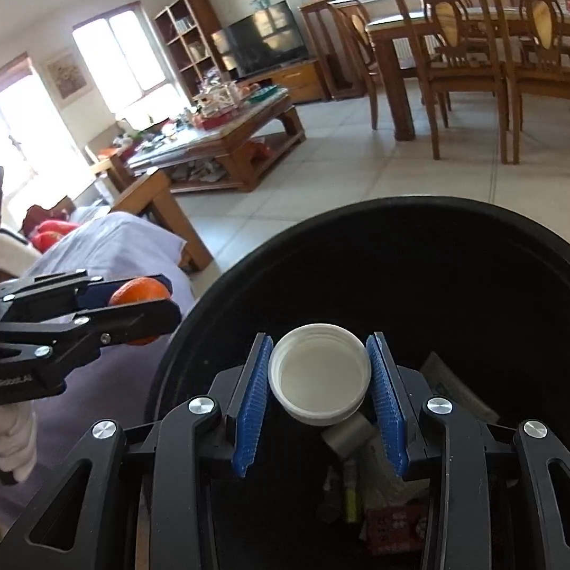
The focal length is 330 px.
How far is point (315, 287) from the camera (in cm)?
25.9
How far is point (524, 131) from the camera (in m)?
1.541
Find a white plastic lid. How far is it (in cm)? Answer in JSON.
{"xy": [318, 373], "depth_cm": 11.2}
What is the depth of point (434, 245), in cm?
22.8
